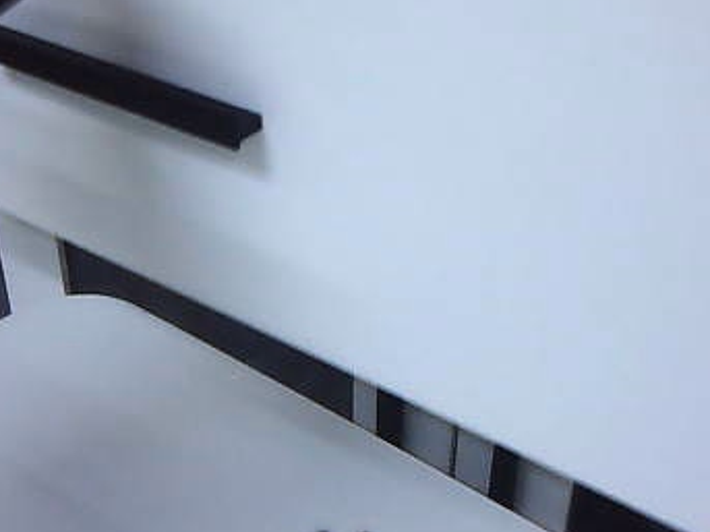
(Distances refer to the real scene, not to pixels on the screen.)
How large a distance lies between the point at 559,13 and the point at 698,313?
0.337ft

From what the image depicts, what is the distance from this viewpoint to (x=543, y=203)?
30.3 centimetres

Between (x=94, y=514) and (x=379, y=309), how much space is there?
190 millimetres

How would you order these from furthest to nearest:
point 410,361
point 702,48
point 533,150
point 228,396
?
point 228,396 → point 410,361 → point 533,150 → point 702,48

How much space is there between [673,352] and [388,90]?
12.8 cm

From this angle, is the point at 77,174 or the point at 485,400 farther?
the point at 77,174

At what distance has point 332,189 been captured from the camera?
0.35 meters

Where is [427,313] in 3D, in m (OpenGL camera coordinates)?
(0.027, -0.018, -0.357)

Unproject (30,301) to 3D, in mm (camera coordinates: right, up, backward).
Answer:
(-247, -25, -749)

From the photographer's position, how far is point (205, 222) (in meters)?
0.41

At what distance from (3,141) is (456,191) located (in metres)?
0.26

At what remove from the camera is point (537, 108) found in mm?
287

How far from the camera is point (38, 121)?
44.5cm

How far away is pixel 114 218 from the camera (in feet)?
1.46

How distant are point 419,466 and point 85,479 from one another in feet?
0.54

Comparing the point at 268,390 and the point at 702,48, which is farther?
the point at 268,390

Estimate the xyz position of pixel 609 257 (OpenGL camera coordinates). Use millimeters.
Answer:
(82, 2, -298)

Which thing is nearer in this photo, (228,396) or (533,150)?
(533,150)

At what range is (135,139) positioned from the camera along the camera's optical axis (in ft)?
1.34

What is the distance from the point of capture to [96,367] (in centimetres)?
55.4

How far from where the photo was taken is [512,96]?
290mm

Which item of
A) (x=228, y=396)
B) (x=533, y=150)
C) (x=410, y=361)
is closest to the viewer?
(x=533, y=150)
